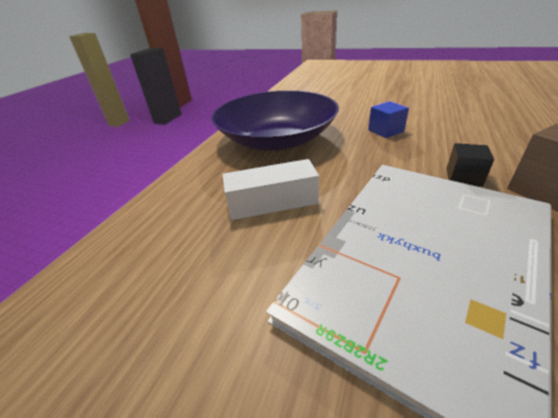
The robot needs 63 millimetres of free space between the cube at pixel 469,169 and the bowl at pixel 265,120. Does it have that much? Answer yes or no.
Yes.
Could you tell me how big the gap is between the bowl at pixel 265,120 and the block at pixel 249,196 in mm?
44
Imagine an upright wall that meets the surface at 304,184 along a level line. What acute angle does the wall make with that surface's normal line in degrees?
89
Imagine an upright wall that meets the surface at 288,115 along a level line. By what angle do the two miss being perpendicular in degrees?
34
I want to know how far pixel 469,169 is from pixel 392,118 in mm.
115
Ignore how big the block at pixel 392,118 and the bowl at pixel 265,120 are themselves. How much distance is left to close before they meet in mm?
40
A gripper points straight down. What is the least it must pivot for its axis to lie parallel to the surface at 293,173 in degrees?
89
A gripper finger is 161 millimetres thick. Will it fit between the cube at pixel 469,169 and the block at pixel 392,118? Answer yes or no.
No.
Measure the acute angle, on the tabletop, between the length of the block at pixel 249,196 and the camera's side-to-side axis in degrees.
12
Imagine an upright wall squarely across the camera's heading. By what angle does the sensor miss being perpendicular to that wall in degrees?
52
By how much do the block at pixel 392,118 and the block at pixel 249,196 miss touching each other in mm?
136
